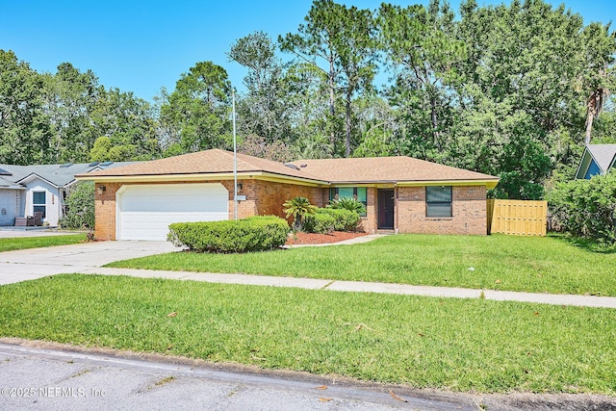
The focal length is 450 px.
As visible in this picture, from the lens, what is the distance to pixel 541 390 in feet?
12.1

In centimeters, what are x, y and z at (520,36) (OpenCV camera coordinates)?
(1295, -1033, 2731)

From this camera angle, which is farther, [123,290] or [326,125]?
[326,125]

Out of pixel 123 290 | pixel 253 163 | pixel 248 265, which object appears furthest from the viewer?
pixel 253 163

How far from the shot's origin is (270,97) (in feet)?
143

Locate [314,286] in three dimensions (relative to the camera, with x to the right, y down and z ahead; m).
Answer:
(0.11, 1.46, 8.09)

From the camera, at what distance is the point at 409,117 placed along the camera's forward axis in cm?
2917

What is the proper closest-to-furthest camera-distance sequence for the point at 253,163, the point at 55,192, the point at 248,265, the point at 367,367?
the point at 367,367 < the point at 248,265 < the point at 253,163 < the point at 55,192

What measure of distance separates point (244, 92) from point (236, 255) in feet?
116

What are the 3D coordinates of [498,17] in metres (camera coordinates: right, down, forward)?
(12.73, -12.57, 29.98)

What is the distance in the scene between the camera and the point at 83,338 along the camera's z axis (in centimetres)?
503

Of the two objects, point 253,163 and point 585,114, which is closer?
point 253,163

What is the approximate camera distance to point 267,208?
1658 centimetres

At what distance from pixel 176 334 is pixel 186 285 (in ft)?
9.98

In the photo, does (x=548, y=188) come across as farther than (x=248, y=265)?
Yes

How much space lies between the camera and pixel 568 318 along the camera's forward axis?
5.78 metres

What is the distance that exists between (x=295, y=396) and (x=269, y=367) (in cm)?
54

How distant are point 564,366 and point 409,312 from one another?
7.21 ft

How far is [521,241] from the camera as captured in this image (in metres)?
16.8

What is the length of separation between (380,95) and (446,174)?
15.0 metres

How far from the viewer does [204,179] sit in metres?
16.4

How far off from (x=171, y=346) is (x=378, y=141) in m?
27.7

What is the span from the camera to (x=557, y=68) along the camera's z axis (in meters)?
26.9
